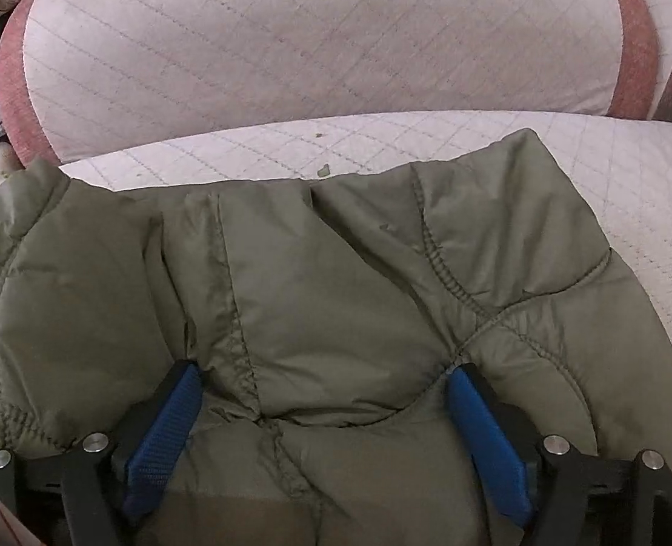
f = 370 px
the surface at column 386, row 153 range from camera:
26.7 cm
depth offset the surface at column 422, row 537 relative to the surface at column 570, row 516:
3.1 cm
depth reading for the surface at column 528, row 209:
11.3 cm
